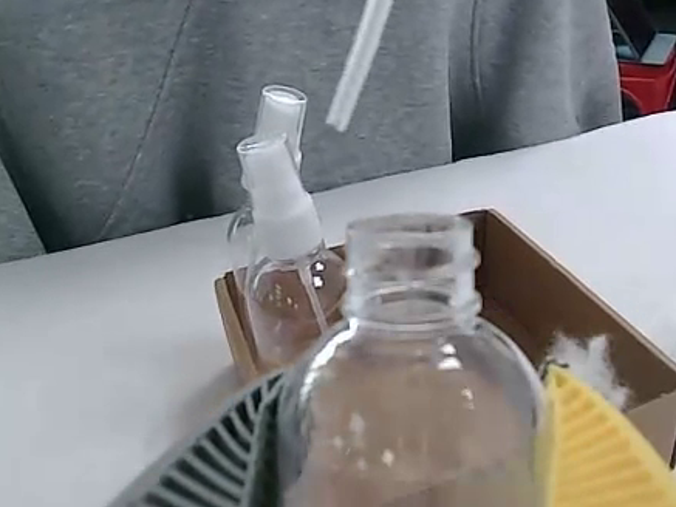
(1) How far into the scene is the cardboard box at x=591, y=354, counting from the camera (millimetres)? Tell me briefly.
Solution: Around 318 millimeters.
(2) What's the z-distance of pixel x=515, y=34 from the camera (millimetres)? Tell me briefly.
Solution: About 541 millimeters.
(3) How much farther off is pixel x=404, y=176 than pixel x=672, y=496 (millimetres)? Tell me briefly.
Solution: About 441 millimeters.
